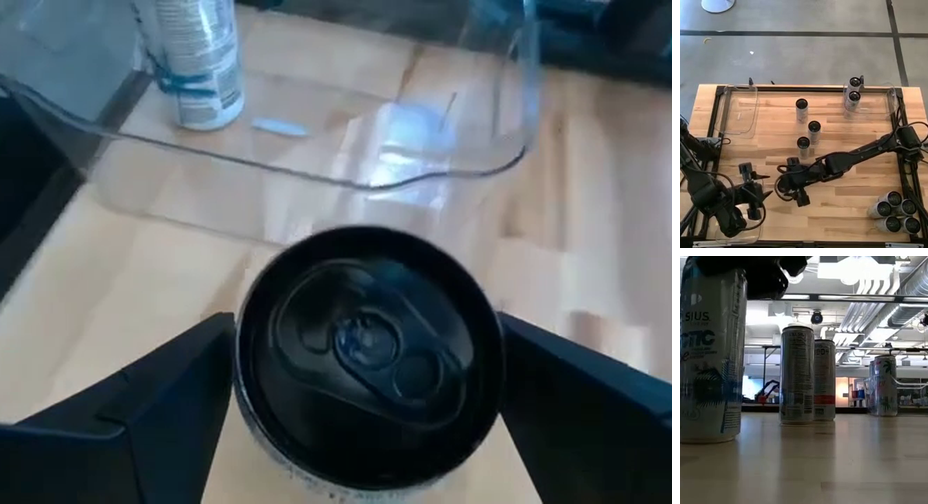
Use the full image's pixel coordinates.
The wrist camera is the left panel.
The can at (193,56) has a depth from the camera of 10.5 inches.
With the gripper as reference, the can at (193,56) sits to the left.
